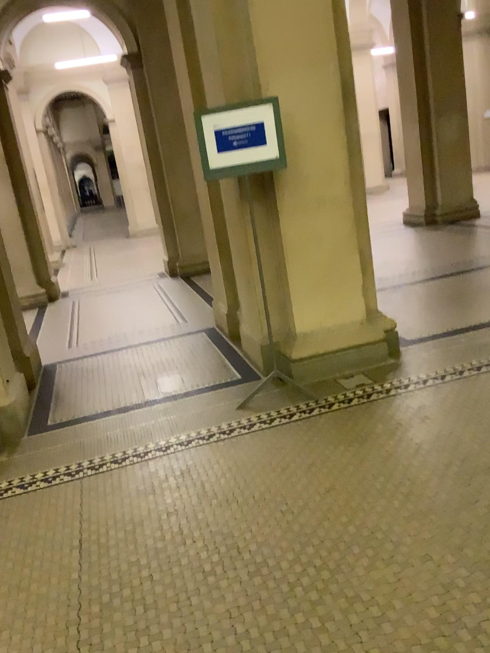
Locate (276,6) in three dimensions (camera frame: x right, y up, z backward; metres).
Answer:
(0.19, 1.93, -3.54)

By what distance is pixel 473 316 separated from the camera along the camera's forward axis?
15.3ft

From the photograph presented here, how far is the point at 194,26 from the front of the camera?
3924mm

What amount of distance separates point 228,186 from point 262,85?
66cm

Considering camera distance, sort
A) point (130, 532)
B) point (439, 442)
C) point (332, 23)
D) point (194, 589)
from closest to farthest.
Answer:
point (194, 589) < point (130, 532) < point (439, 442) < point (332, 23)

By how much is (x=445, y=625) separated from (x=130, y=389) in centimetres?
287

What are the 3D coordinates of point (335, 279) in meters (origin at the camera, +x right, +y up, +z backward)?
(0.61, 0.32, -4.04)

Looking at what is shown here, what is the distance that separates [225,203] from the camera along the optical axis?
3.98 m

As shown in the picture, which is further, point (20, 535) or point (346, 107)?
point (346, 107)

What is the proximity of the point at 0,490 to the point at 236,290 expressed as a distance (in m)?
2.13

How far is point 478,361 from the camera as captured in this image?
381 centimetres

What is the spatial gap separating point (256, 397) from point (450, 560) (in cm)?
187

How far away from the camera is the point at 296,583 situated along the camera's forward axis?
2.15 meters

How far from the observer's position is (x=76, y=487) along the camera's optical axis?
3.06 metres

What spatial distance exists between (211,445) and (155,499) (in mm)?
546

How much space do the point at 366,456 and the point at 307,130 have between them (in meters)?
2.04

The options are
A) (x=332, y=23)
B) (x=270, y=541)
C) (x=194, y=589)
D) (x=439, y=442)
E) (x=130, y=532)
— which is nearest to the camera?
(x=194, y=589)

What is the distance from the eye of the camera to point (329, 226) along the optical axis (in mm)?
3922

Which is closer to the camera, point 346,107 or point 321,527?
point 321,527

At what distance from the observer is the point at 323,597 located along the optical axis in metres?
2.06

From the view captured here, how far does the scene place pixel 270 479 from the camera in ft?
9.38

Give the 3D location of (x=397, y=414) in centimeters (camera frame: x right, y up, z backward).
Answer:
(84, -48, -331)

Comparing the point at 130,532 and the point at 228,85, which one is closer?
the point at 130,532
